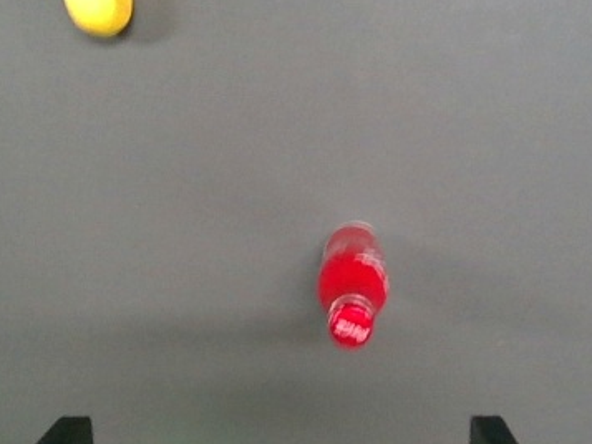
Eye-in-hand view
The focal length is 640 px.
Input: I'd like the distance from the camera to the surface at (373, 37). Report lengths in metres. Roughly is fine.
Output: 0.53 m
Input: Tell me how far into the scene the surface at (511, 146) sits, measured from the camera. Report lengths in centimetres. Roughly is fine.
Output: 54 cm
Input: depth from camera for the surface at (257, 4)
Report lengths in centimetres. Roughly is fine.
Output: 53 cm
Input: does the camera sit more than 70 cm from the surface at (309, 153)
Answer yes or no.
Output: no
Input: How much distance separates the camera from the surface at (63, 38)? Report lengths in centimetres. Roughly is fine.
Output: 55 cm
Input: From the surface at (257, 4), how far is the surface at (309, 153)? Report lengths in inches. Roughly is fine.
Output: 5 in
